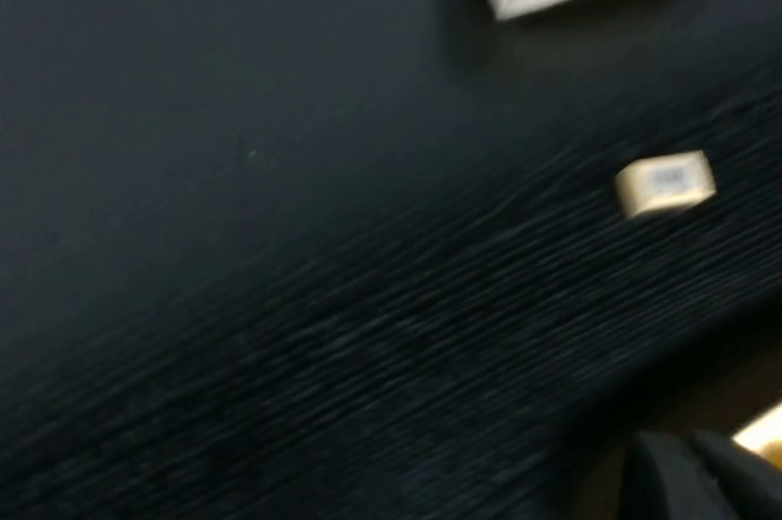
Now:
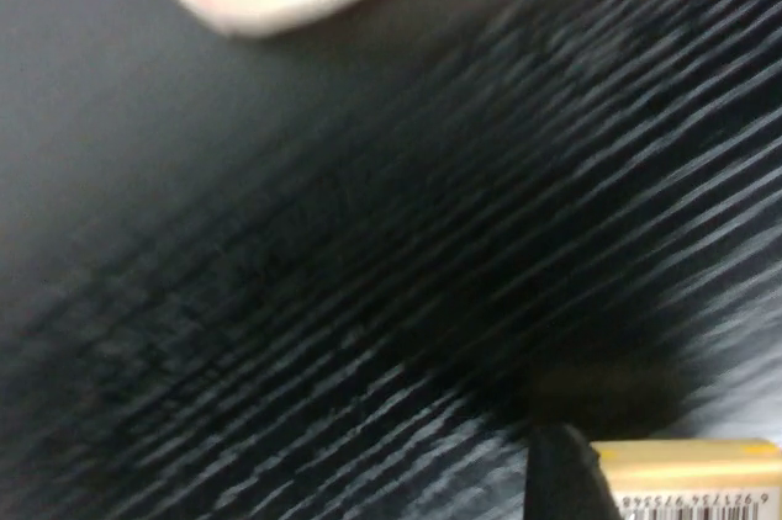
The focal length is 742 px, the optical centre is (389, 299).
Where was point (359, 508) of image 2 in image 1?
on the gripper
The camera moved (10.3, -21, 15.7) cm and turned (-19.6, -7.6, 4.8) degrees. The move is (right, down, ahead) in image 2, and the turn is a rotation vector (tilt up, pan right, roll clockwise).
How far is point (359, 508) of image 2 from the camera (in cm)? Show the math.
In image 1: it moves with the camera, so can't triangulate
Depth ≈ 8.7 cm
